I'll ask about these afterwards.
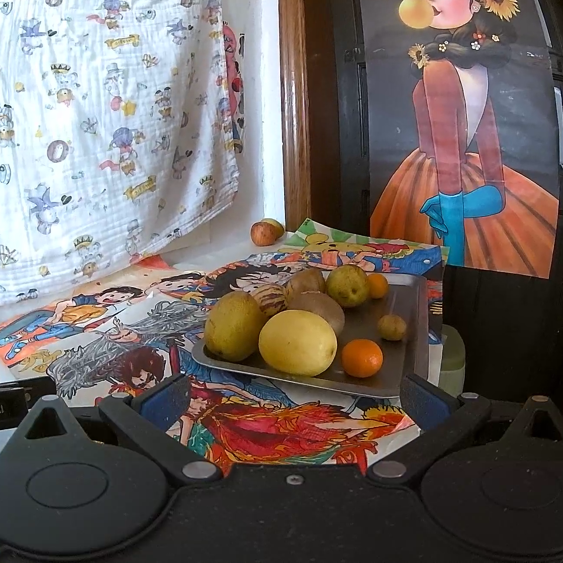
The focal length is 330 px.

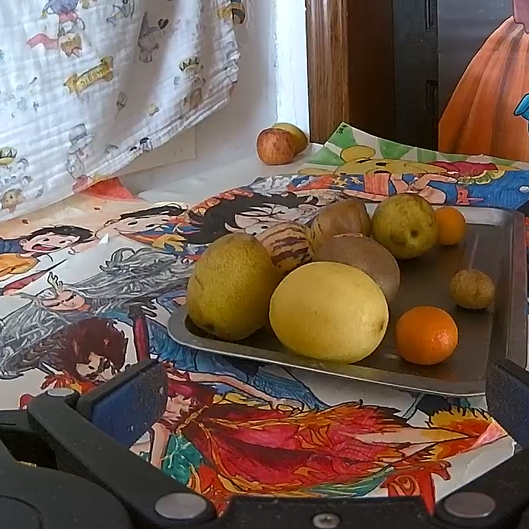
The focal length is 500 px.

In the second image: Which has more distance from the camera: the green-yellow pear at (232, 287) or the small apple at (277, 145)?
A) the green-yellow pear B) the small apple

B)

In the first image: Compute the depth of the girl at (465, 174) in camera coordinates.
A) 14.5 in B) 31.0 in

B)

